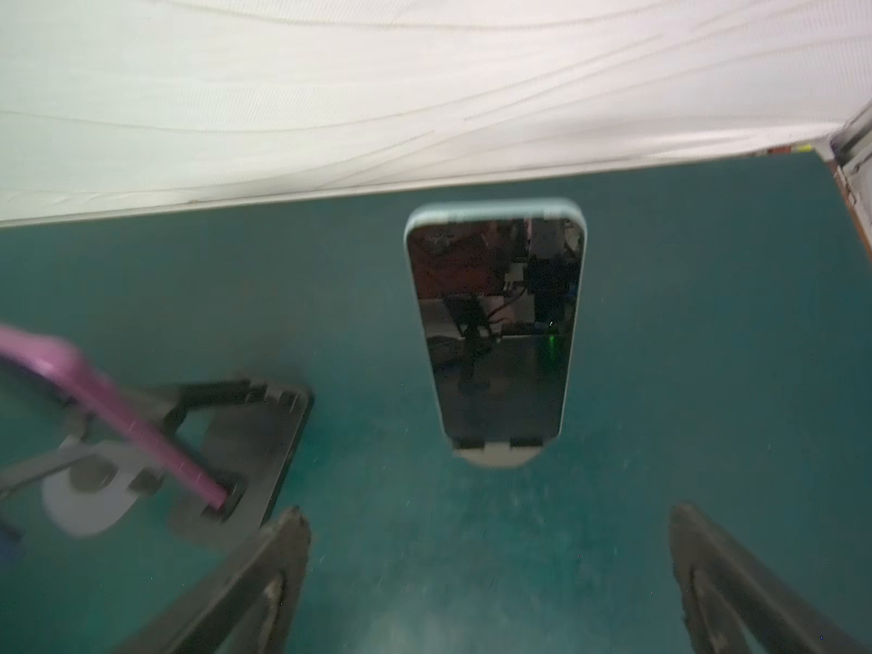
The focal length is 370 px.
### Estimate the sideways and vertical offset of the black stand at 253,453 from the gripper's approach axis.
Left: 17.7 cm; down: 12.9 cm.

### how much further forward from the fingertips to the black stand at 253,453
14.9 cm.

